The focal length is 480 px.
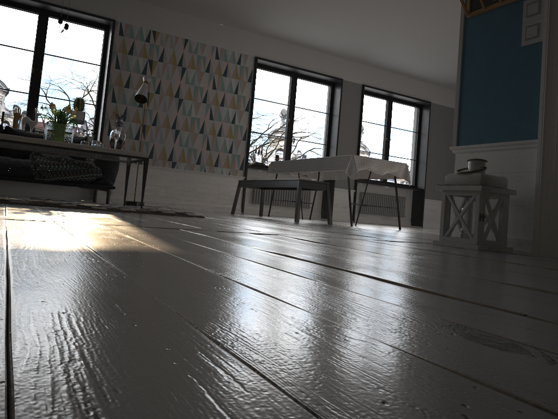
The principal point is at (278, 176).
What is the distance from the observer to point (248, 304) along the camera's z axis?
59 cm

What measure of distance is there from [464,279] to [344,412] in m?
0.86

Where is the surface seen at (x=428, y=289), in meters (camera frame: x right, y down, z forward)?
(0.26, 0.19, 0.83)

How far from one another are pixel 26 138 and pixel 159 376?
3.95 m

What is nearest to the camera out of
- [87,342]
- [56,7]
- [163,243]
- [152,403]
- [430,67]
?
[152,403]

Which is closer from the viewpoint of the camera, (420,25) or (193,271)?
(193,271)

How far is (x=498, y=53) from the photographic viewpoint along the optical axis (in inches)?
110

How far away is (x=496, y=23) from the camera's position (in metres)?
2.83

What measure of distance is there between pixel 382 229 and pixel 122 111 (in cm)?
419

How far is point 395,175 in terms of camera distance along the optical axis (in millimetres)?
5658

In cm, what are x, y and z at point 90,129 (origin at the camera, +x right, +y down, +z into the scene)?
(-1407, -353, 3593)

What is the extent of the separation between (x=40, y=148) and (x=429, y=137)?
7943mm

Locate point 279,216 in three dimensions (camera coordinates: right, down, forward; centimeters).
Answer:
(0, 63, 756)

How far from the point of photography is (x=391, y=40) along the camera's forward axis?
7812mm

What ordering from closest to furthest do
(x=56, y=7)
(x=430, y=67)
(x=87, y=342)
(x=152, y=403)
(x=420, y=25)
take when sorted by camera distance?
(x=152, y=403) → (x=87, y=342) → (x=56, y=7) → (x=420, y=25) → (x=430, y=67)

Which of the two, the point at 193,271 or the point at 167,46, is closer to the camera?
the point at 193,271

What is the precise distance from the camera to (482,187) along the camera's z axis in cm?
239

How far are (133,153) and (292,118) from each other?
15.8 feet

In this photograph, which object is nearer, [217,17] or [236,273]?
[236,273]

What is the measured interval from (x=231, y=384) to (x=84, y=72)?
39099mm

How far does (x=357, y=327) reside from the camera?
20.5 inches

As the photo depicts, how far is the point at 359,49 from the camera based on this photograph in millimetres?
8376

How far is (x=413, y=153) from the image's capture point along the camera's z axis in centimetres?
1034
